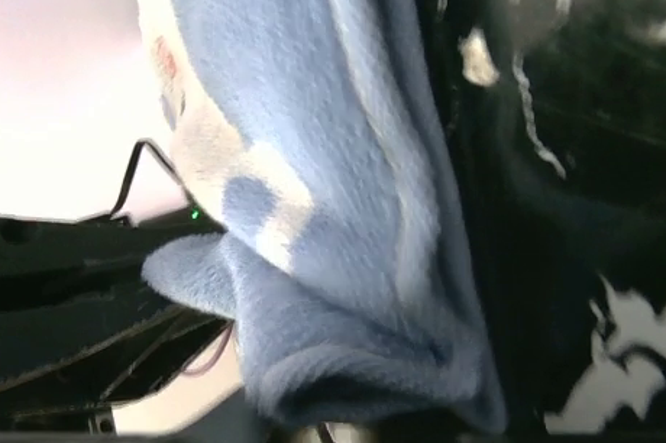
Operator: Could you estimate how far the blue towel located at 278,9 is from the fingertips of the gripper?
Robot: Approximately 9 centimetres.
